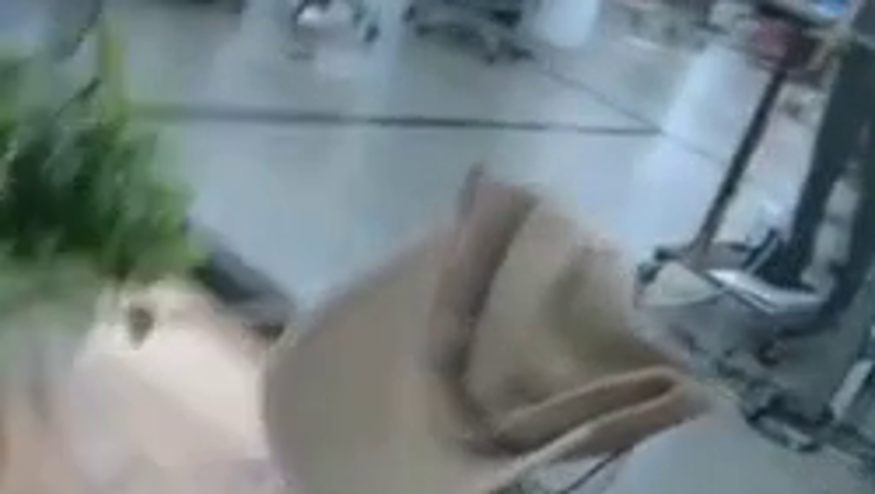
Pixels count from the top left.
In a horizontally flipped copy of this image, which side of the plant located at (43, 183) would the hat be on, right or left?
left
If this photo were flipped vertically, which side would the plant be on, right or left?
left
